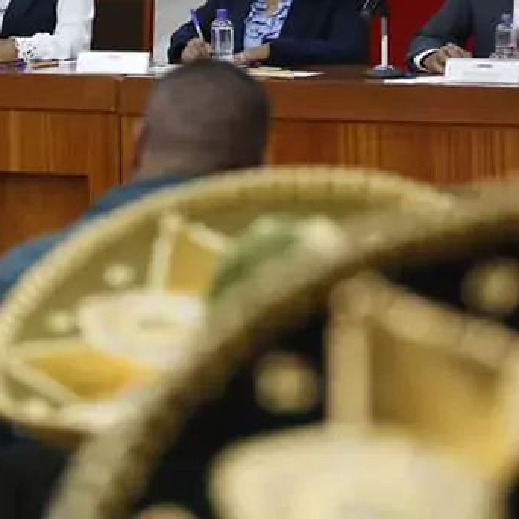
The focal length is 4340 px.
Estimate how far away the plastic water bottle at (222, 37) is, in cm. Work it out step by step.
Edge pixels: (222, 8), (222, 60)
Real size ≈ 10.6 cm
Apparent size = 60 - 8 = 52 px
Depth = focal length · real size / apparent size = 4340 · 10.6 / 52 = 884.7 cm
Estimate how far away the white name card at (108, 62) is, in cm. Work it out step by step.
Edge pixels: (75, 62), (150, 64)
Real size ≈ 14.5 cm
Apparent size = √((150 - 75)² + (64 - 62)²) = 75 px
Depth = focal length · real size / apparent size = 4340 · 14.5 / 75 = 839.1 cm
